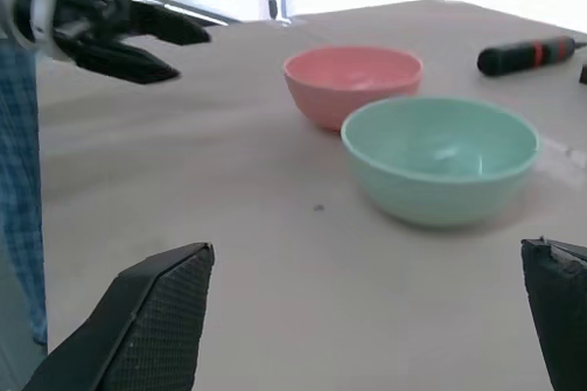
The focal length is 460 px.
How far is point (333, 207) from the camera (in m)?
0.34
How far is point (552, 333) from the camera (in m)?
0.09
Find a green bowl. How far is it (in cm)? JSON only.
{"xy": [440, 162], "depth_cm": 36.0}
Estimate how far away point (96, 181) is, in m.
0.37
